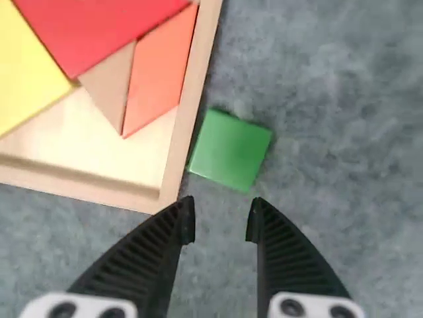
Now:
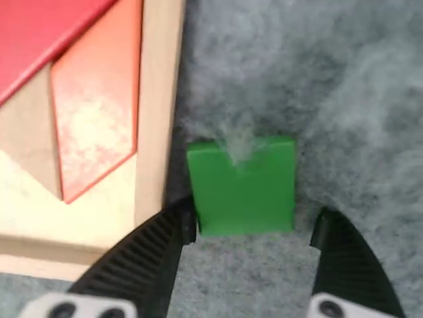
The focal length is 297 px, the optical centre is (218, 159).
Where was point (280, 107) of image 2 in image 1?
[270, 85]
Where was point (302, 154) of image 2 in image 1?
[282, 118]
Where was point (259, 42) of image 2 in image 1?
[260, 43]
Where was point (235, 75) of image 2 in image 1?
[244, 62]
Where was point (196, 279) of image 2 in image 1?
[202, 217]
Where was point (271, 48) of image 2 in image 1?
[267, 47]
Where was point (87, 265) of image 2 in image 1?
[126, 192]
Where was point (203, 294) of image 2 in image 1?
[205, 231]
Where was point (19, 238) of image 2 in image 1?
[75, 171]
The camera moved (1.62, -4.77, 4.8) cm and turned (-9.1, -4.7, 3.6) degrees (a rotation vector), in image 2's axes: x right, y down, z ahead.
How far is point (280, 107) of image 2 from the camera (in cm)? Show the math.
Match in image 1: (270, 85)
Lens distortion: small
Corrected for the turn = (270, 85) rotated by (9.1, 4.7, -3.6) degrees = (293, 26)
Disparity in y = 26 - 107 = -81 px
Pixels from centre = 26 - 159 = -133 px
Depth = (focal length · move down - pixels from centre · move ahead) / disparity = (297 · (-4.77) - (-133) · 4.8) / (-81) = (-1416.69 - (-638.4)) / (-81) = -778.29 / (-81) = 9.6 cm
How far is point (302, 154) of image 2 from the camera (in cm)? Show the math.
Match in image 1: (282, 118)
Lens distortion: small
Corrected for the turn = (282, 118) rotated by (9.1, 4.7, -3.6) degrees = (307, 62)
Disparity in y = 62 - 154 = -92 px
Pixels from centre = 62 - 159 = -97 px
Depth = (focal length · move down - pixels from centre · move ahead) / disparity = (297 · (-4.77) - (-97) · 4.8) / (-92) = (-1416.69 - (-465.6)) / (-92) = -951.09 / (-92) = 10.3 cm
